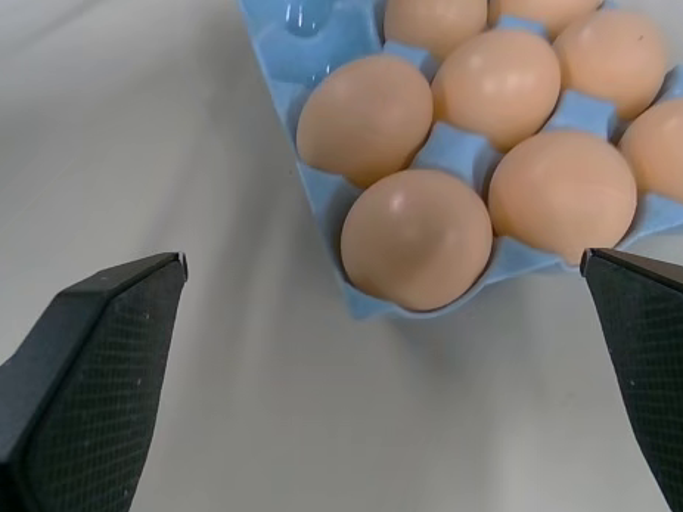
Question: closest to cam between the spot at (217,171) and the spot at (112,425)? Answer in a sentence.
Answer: Looking at the spot at (217,171) and the spot at (112,425), the camera sits closer to the spot at (112,425).

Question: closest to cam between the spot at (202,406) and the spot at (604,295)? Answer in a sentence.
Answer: Looking at the spot at (202,406) and the spot at (604,295), the camera sits closer to the spot at (604,295).

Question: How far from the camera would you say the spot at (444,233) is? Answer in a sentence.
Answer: The camera sees the spot at (444,233) at a depth of 0.108 m.

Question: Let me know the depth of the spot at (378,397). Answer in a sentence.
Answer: The range from the camera to the spot at (378,397) is 0.123 m.

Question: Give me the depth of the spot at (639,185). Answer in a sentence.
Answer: Relative to the camera, the spot at (639,185) sits at a depth of 0.122 m.

